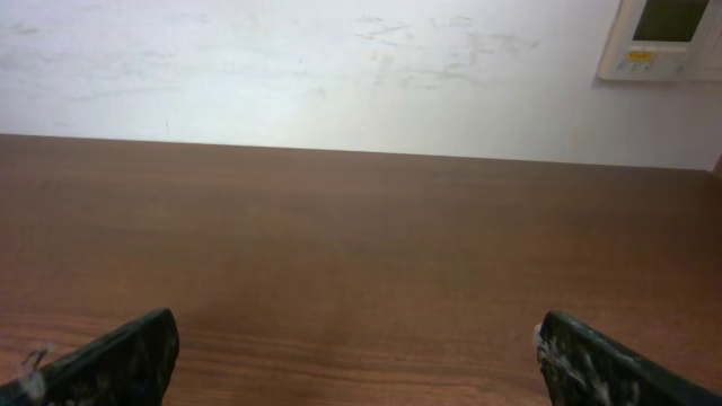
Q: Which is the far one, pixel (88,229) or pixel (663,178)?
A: pixel (663,178)
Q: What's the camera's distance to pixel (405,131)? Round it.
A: 61 centimetres
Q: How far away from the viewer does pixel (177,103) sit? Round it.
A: 60 centimetres
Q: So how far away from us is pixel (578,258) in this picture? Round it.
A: 40 centimetres
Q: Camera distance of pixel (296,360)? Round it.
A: 28 centimetres
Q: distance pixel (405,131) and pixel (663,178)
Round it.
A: 43 centimetres
